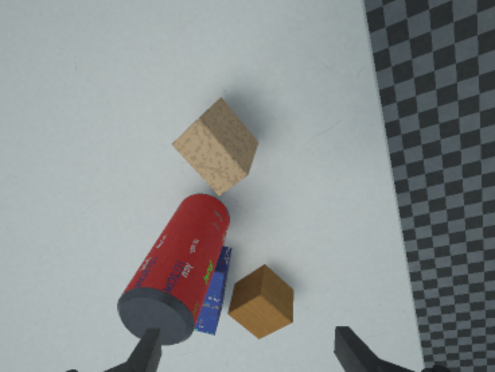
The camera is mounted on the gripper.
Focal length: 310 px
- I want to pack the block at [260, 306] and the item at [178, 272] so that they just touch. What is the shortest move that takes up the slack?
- Roughly 5.5 cm
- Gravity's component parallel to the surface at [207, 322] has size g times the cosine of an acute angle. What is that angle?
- Roughly 89 degrees
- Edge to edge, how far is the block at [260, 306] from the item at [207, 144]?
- Roughly 11.6 cm
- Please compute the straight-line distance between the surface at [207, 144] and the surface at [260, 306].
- Roughly 17.0 cm
